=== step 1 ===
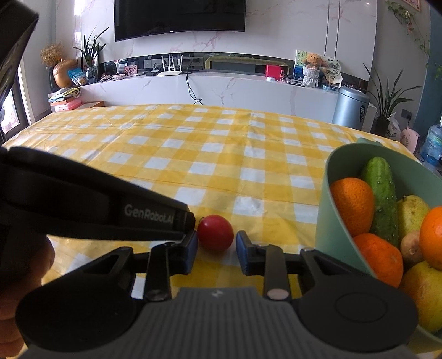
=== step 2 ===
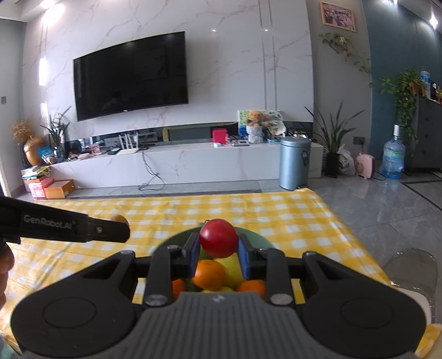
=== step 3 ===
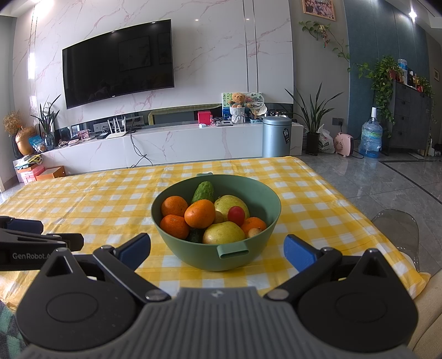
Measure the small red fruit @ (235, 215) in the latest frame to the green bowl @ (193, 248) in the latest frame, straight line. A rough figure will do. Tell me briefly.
Estimated: 93mm.
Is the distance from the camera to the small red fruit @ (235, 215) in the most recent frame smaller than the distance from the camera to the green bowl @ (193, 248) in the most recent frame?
no
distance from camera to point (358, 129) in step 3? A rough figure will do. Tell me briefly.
2115mm from the camera.
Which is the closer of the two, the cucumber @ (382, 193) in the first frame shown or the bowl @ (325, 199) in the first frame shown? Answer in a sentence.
The closer one is the bowl.
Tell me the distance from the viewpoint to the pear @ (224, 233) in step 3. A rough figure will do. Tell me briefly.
267mm, roughly.
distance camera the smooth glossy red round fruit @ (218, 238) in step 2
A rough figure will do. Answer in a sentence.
It's about 135mm away.
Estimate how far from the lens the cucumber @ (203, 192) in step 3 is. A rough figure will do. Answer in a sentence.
It's about 361mm away.
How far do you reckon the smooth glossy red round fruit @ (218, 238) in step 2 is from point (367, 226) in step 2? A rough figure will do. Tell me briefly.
Roughly 1374mm in a straight line.
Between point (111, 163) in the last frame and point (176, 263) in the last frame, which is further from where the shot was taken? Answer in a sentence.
It's point (111, 163) in the last frame.
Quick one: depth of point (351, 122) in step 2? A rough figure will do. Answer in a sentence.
The camera is 1951mm from point (351, 122) in step 2.
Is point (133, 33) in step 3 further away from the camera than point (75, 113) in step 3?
no
